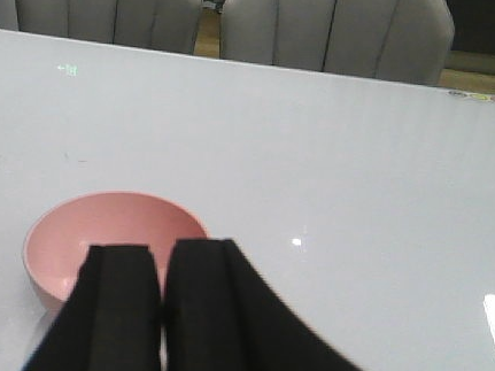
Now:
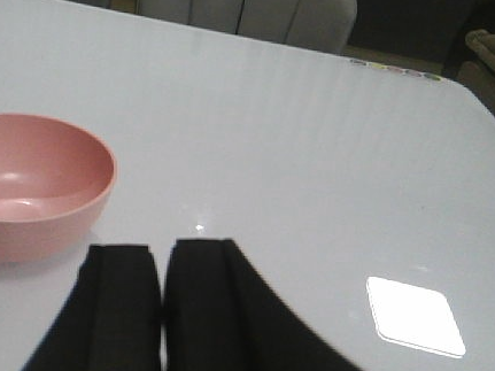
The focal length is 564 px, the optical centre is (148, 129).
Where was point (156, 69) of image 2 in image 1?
[244, 119]
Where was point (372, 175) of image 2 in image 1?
[477, 229]
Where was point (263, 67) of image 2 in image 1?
[354, 108]
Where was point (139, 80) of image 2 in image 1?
[227, 133]
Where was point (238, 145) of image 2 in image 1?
[330, 201]
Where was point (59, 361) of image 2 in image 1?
on the gripper
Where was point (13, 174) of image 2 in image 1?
hidden
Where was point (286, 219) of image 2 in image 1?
[385, 285]
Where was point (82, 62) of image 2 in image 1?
[171, 117]
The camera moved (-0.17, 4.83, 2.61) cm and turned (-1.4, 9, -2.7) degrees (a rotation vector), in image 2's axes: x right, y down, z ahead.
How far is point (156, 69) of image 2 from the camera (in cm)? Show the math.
Match in image 1: (244, 119)
Lens distortion: small
Without the rotation = (244, 119) rotated by (1.4, -9, 2.7) degrees = (155, 108)
Shift in y = 108 - 69 = 39 px
Pixels from centre = 108 - 129 = -21 px
Depth = (focal length * move down - pixels from centre * move ahead) / shift = (564 * 4.83 - (-21) * 2.61) / 39 = (2724.12 - (-54.81)) / 39 = 2778.93 / 39 = 71.3 cm
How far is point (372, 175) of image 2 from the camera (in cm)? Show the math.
Match in image 1: (477, 229)
Lens distortion: small
Without the rotation = (477, 229) rotated by (1.4, -9, 2.7) degrees = (362, 220)
Shift in y = 220 - 175 = 45 px
Pixels from centre = 220 - 129 = 91 px
Depth = (focal length * move down - pixels from centre * move ahead) / shift = (564 * 4.83 - 91 * 2.61) / 45 = (2724.12 - 237.51) / 45 = 2486.61 / 45 = 55.3 cm
